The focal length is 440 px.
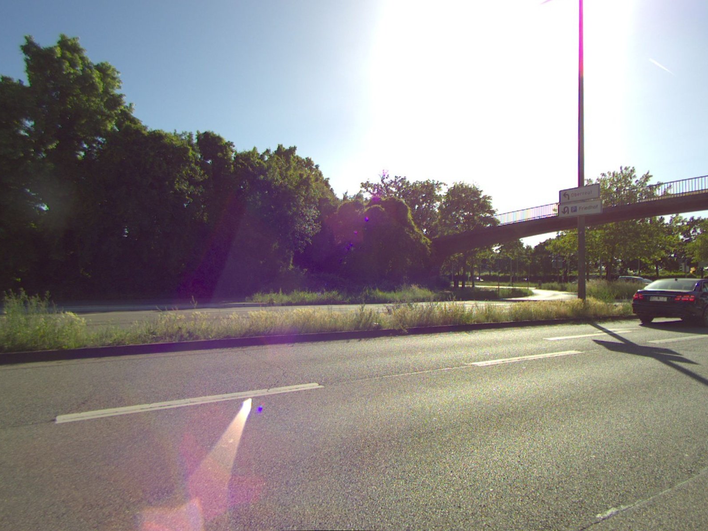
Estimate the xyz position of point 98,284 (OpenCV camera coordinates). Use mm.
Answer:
(-14321, 1038, 23761)

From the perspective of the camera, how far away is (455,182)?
46989mm

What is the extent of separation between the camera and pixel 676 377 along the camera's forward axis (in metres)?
6.99

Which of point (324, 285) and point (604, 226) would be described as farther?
point (604, 226)

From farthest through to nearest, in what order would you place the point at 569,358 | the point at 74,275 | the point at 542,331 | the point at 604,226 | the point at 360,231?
the point at 604,226 → the point at 360,231 → the point at 74,275 → the point at 542,331 → the point at 569,358

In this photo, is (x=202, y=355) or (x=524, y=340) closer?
(x=202, y=355)

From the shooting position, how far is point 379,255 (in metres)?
36.5

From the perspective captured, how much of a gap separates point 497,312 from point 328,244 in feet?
102

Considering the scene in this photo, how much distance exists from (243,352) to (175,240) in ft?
63.4

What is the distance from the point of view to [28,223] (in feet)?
69.8

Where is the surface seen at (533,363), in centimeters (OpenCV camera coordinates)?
(312, 165, 776)

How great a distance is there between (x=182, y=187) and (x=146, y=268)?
5082mm

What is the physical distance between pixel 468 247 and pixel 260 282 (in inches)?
840

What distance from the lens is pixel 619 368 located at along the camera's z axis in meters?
7.50

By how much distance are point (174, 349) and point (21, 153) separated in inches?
807

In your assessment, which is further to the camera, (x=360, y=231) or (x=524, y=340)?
(x=360, y=231)

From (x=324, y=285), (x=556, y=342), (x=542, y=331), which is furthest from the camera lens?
(x=324, y=285)

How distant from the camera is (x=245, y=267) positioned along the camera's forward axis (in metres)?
28.4

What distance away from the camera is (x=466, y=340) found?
10.4 m

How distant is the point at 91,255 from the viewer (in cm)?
2260

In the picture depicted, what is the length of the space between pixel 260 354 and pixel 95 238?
18.5m

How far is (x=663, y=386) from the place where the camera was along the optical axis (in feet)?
20.8

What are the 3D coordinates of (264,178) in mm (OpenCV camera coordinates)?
(-6317, -5960, 30628)
